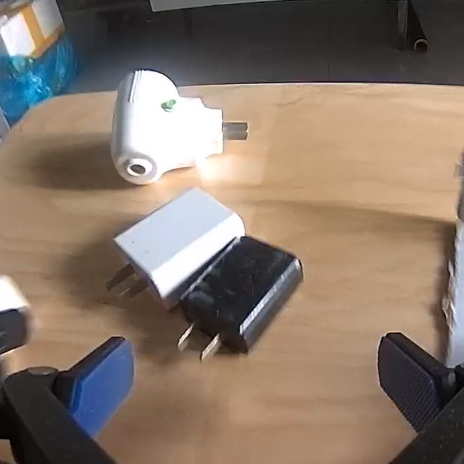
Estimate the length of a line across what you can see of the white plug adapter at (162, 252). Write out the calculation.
Real size ≈ 6.2 cm
Opposite edges: (122, 294), (215, 200)
Size in the image = √((215 − 122)² + (294 − 200)²) = 132 px
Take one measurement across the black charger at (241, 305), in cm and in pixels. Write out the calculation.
Real size ≈ 3.5 cm
Opposite edges: (200, 274), (267, 325)
Size in the image = √((267 − 200)² + (325 − 274)²) = 84 px
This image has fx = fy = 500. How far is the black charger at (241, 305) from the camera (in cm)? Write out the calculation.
Distance = focal length × real size ÷ size in the image = 500 × 3.5 ÷ 84 = 20.8 cm
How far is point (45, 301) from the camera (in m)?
0.231
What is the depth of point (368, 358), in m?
0.187
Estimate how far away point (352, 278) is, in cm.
21.7
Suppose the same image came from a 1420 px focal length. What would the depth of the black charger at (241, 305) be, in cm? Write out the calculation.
Distance = focal length × real size ÷ size in the image = 1420 × 3.5 ÷ 84 = 59.2 cm
